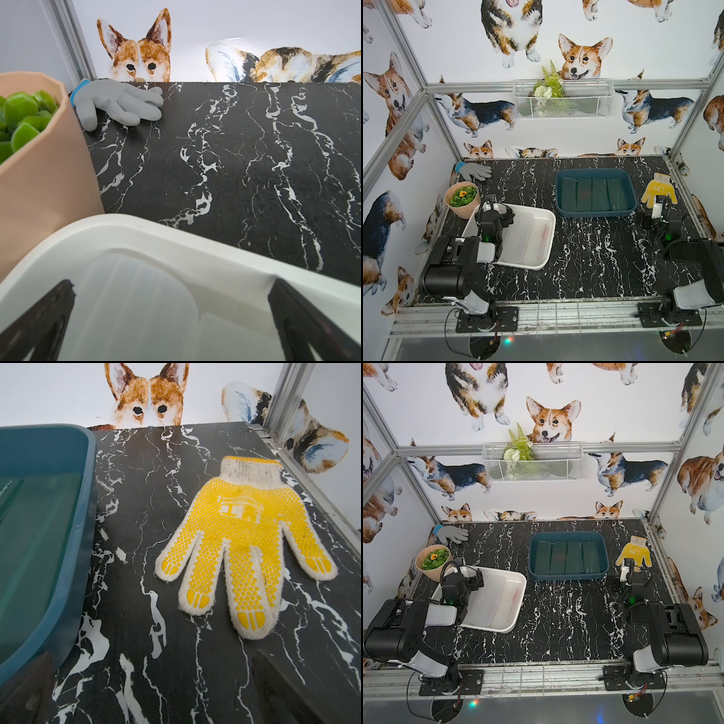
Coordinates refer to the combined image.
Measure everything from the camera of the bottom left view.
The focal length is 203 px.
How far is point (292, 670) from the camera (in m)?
0.145
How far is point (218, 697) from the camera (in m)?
0.137
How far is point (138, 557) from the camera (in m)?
0.206
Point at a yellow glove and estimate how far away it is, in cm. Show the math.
Position in the image: (244, 538)
Opposite edges: (196, 495), (281, 595)
Span in the image = sqrt((281 - 196)**2 + (595 - 495)**2) = 131 px
Physical span ~ 13.4 cm
Distance = focal length * physical span / span in the image = 203 * 13.4 / 131 = 20.8 cm
